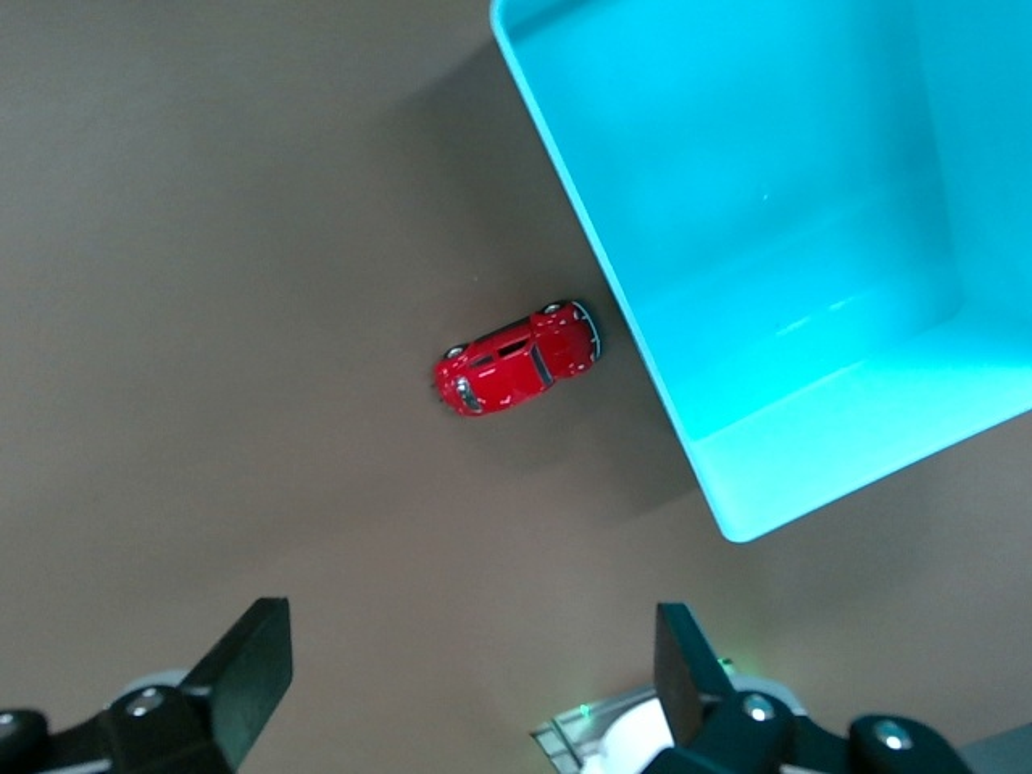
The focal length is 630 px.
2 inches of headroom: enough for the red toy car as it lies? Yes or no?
yes
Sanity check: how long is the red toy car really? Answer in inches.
3.9
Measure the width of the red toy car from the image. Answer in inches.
1.7
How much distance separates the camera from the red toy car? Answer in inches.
14.3
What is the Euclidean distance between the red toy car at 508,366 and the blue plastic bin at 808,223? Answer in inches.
8.0
